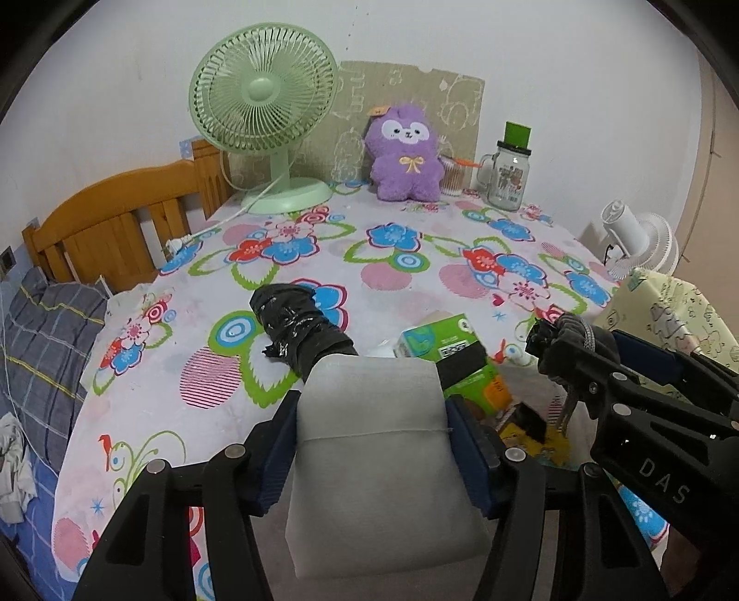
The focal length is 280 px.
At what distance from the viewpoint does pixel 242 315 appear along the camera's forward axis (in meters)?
0.249

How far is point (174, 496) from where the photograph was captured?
54mm

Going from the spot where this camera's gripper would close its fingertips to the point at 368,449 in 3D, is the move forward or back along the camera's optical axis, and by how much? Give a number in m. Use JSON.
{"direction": "back", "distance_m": 0.038}

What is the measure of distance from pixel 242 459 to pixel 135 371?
216 millimetres

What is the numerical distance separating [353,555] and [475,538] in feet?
0.141

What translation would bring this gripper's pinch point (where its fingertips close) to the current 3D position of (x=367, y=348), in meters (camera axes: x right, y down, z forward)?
(-0.004, -0.015, 0.097)

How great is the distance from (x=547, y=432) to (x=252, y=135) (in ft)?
1.537

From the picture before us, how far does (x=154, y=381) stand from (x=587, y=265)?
23.52 inches

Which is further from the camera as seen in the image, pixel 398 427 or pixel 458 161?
pixel 458 161

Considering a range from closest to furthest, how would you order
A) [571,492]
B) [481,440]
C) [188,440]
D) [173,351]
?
[571,492]
[481,440]
[188,440]
[173,351]

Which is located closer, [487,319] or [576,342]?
[576,342]

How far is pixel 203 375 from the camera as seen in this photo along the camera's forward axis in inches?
7.78

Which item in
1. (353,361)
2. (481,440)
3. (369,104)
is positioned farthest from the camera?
(369,104)

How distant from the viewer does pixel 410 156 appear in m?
0.446

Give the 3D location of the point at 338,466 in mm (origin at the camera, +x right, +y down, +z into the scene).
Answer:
(-12, 49, 89)

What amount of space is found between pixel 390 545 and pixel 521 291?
300mm

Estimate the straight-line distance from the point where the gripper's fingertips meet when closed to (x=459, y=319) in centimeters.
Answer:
9.7

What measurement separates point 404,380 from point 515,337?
0.178 meters

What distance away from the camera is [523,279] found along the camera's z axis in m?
0.316

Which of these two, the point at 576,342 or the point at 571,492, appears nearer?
the point at 571,492

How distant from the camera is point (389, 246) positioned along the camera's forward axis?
353 millimetres

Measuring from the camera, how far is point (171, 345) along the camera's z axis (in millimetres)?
216

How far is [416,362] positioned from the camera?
0.390 ft

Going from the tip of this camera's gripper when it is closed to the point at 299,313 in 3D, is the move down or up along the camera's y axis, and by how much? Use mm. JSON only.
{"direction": "up", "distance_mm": 42}

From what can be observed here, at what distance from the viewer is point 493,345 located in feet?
0.768

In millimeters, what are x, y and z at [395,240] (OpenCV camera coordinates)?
(31, -111, 369)

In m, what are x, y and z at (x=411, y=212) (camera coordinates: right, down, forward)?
(0.065, -0.184, 0.447)
